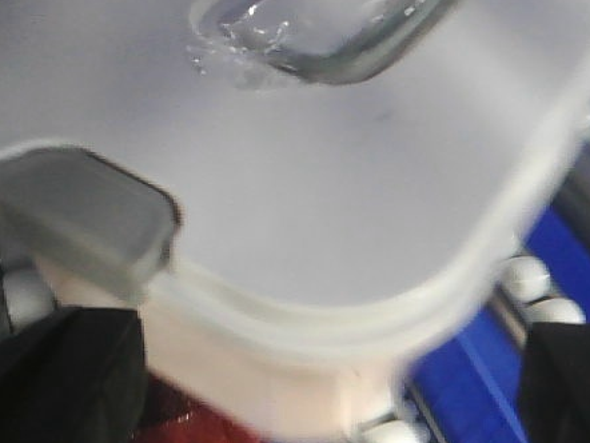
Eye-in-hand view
Tell me whether the white bin at (314, 195) is closer to the camera than the surface at (586, 347). nope
I want to know how far the surface at (391, 143) is from the camera. 0.215 m
Estimate the distance from the camera to the surface at (54, 188). 0.200 m
What's the camera's distance to the surface at (397, 418)? 0.334 m
Is the surface at (232, 146) less than 0.09 m away from where the picture was taken? nope
Can you tell how far the surface at (250, 375) is from the camera? 0.205 m
What's the z-distance of the surface at (437, 284) from the camera? 0.182 m
